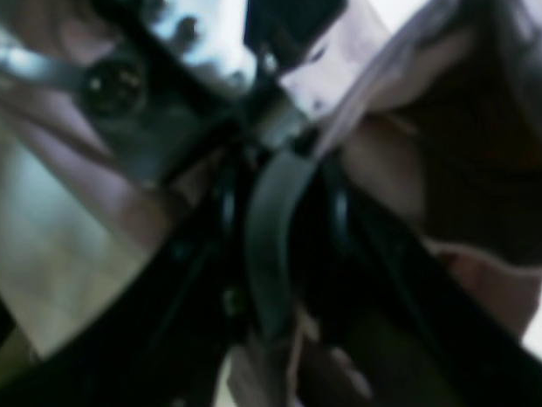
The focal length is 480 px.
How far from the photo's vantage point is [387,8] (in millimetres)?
233

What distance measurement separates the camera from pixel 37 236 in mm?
215

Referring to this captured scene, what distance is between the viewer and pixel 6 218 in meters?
0.21

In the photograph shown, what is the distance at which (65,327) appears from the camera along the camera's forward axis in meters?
0.22

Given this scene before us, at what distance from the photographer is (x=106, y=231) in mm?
219

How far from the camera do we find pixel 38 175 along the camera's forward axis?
21.1 centimetres
